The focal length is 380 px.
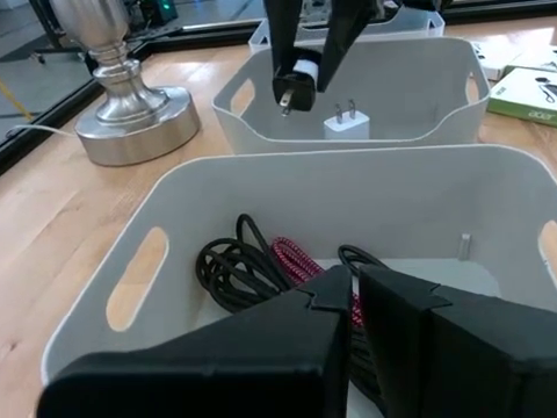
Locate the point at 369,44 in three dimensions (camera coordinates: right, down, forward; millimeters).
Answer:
(82, -147, 330)

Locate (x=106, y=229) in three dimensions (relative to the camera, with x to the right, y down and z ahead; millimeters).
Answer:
(-137, 16, 313)

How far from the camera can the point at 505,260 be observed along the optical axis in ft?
0.64

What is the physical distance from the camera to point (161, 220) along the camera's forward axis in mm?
202

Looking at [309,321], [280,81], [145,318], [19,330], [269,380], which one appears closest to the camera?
[269,380]

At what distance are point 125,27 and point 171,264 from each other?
27.5 centimetres

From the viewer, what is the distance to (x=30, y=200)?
0.37m

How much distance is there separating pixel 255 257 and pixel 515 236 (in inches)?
5.49

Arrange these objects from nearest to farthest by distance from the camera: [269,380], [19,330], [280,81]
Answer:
1. [269,380]
2. [19,330]
3. [280,81]

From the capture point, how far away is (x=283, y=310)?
63 mm

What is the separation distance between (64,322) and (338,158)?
140mm

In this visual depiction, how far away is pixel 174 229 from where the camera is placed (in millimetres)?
209

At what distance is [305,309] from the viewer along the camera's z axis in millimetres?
63

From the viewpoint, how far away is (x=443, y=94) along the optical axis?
12.91 inches

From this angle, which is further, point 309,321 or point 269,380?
point 309,321

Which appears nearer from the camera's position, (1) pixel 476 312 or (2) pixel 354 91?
(1) pixel 476 312

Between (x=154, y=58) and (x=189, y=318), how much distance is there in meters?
0.58

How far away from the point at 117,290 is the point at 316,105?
0.796 feet

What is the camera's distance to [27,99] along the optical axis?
2.80 meters

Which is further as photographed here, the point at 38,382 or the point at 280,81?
the point at 280,81

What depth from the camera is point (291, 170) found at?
20.7 cm

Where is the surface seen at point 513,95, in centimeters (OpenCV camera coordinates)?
(22.7, -11.0, 34.3)

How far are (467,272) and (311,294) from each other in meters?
0.18
